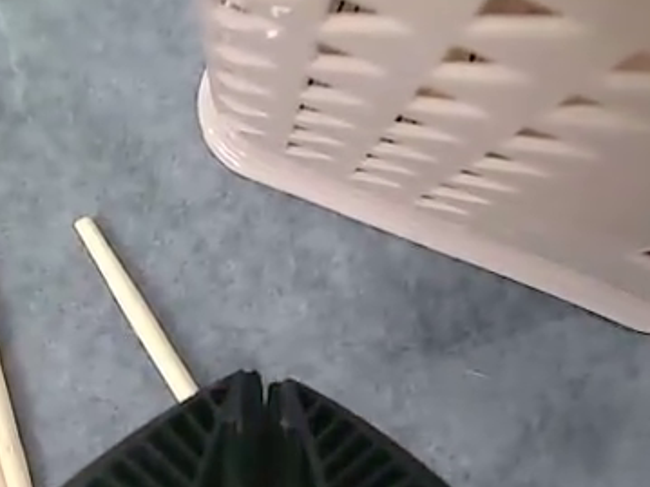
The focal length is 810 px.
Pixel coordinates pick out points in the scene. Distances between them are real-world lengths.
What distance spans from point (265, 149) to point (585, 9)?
118 mm

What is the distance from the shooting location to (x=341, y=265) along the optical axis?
0.696ft

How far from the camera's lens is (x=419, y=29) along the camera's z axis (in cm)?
9.8

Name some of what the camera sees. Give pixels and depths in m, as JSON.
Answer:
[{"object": "basket", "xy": [457, 69], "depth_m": 0.106}, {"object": "lone chopstick", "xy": [140, 310], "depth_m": 0.203}]

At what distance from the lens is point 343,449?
4.42 inches

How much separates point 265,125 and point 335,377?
72 millimetres

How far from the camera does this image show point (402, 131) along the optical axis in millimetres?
137

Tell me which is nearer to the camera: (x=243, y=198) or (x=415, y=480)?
(x=415, y=480)

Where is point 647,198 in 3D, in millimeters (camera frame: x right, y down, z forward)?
(49, -7, 124)

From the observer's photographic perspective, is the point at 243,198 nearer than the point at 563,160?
No

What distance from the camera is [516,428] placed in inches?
8.35

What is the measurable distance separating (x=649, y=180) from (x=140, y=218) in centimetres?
13.1

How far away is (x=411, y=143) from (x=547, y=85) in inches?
1.76

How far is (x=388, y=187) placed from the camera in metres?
0.181

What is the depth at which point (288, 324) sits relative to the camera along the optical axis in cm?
20.9

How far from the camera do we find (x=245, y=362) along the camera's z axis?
0.206 metres

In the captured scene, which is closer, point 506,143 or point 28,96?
point 506,143

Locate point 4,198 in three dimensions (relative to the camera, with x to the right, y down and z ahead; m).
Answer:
(-0.080, -0.011, 0.205)
